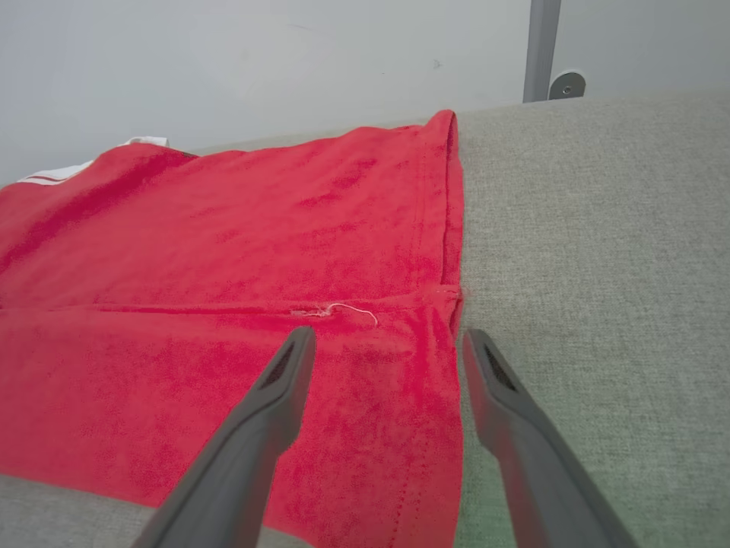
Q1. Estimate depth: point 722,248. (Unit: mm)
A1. 167

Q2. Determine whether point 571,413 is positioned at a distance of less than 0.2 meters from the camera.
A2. Yes.

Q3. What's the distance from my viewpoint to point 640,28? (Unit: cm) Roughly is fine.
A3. 44

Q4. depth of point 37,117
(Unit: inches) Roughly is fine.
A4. 21

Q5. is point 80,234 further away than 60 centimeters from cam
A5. No.

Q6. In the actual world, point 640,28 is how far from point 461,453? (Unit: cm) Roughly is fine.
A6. 58

